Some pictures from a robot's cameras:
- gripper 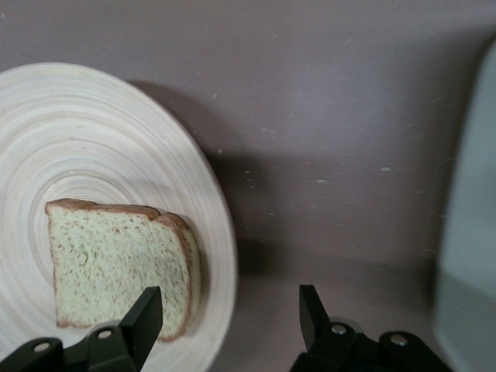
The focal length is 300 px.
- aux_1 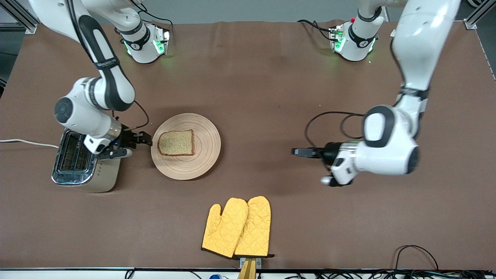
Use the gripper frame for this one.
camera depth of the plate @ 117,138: 24.1 centimeters
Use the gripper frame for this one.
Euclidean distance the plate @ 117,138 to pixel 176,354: 18.5 centimeters
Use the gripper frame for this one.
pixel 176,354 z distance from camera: 24.9 centimeters
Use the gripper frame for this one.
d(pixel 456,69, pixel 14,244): 40.7 centimeters
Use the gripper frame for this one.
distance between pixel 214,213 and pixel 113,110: 11.1 centimeters
